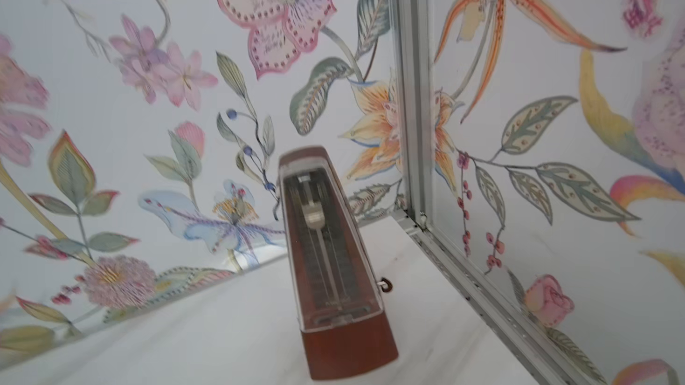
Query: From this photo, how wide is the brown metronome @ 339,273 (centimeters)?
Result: 6.6 centimeters, roughly.
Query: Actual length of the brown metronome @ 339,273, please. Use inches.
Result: My estimate is 8.2 inches.
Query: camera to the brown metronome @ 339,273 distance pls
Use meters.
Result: Close to 0.270 meters.
